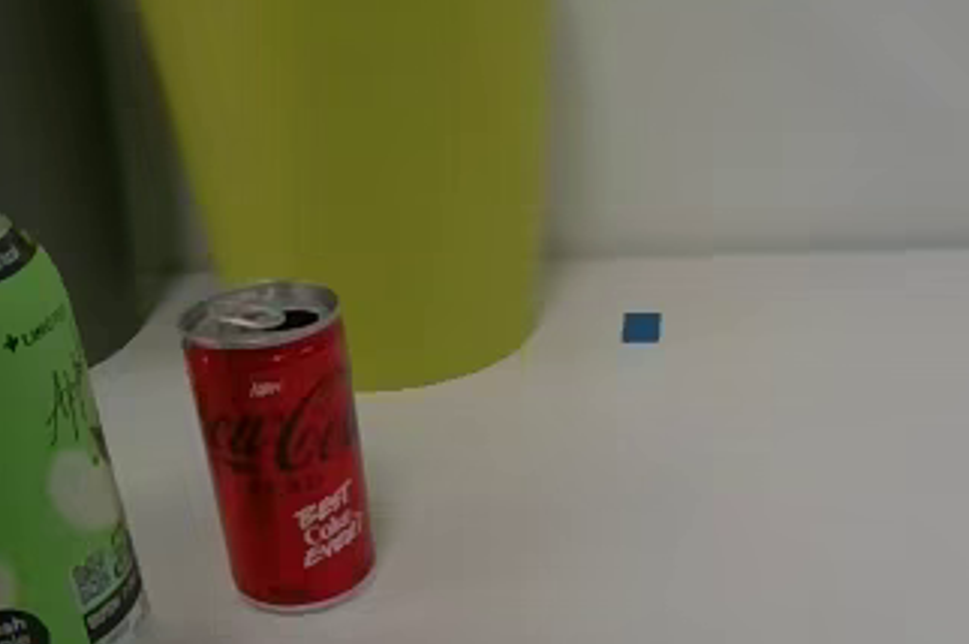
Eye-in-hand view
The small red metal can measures 0.05 m across.
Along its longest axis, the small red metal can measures 0.11 m.
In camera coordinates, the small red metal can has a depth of 0.38 m.
